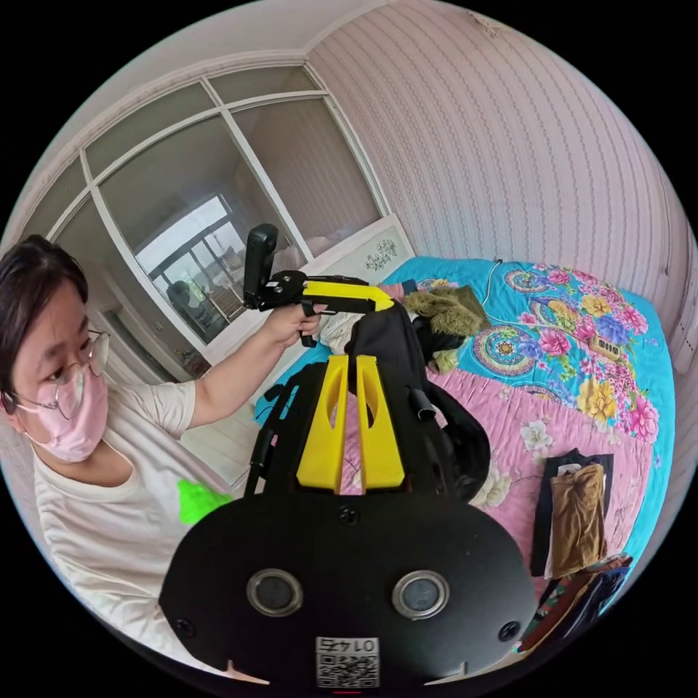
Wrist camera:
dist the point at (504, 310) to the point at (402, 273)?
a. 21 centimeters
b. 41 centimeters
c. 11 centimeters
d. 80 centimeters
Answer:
d
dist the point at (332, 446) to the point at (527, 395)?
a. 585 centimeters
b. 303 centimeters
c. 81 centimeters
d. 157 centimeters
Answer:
c
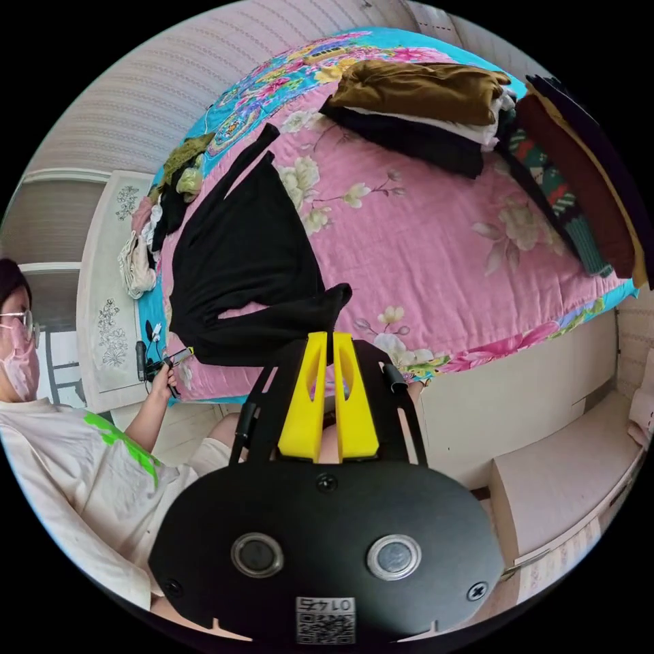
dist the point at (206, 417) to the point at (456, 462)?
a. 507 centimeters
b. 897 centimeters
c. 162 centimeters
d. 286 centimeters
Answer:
c
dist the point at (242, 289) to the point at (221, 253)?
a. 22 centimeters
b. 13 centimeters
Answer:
b
